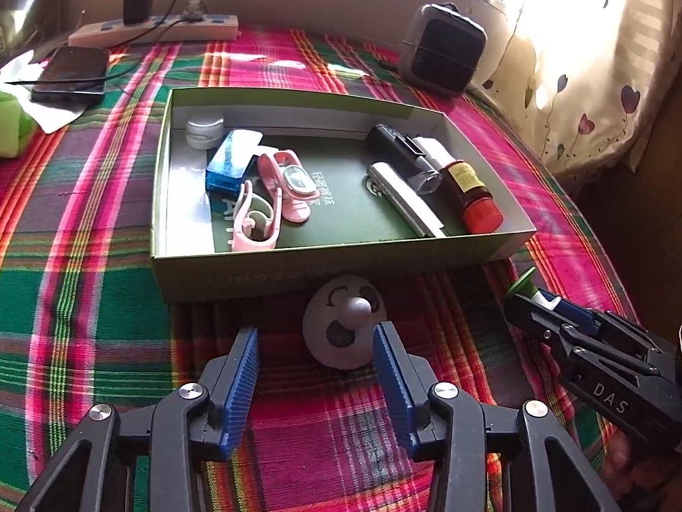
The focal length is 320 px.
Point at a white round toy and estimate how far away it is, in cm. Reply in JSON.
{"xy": [342, 315], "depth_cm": 12.7}
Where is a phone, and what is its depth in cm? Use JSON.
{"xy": [87, 64], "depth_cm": 22.7}
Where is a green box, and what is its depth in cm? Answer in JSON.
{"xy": [354, 230], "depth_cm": 18.5}
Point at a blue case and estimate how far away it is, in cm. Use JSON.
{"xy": [229, 165], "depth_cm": 17.1}
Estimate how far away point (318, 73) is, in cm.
33.4
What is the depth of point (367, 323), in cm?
13.3
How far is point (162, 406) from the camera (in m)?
0.07
